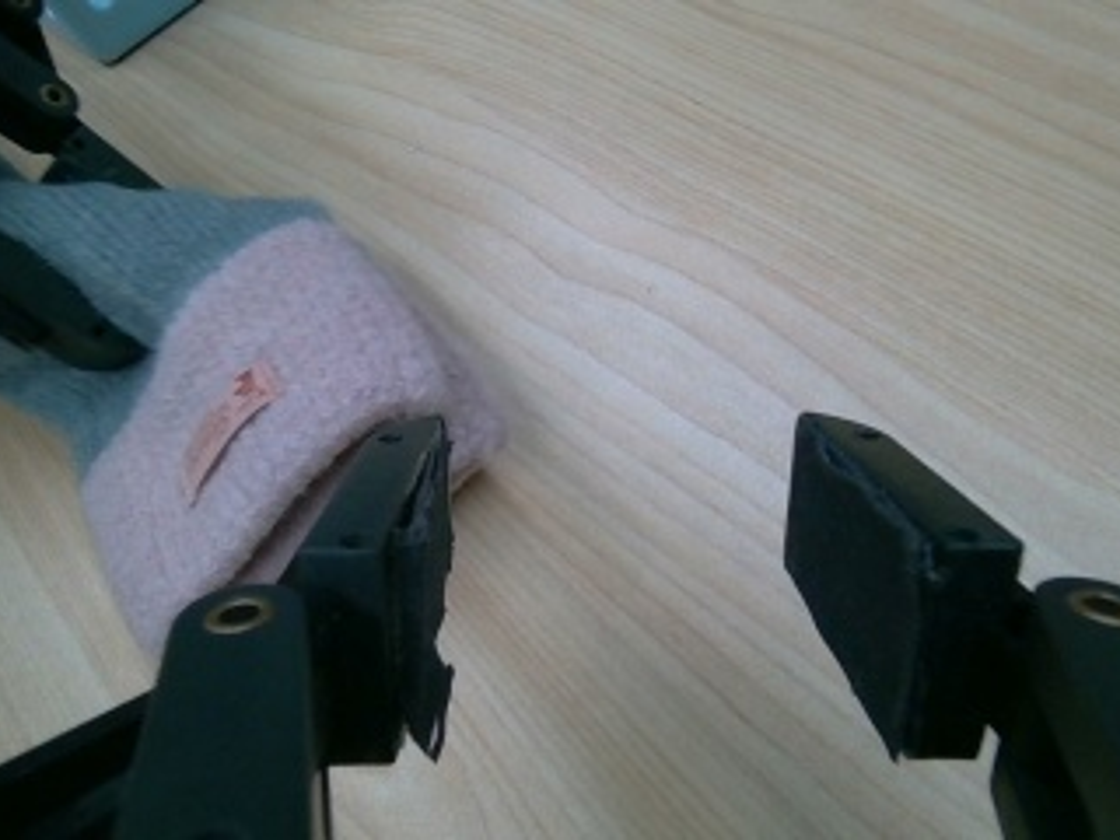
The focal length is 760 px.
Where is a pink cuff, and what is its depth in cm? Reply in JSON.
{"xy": [302, 358], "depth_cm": 15.2}
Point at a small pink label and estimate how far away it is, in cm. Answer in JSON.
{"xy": [253, 393], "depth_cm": 15.1}
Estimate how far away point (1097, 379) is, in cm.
16.7
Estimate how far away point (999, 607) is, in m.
0.07
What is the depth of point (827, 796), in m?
0.14
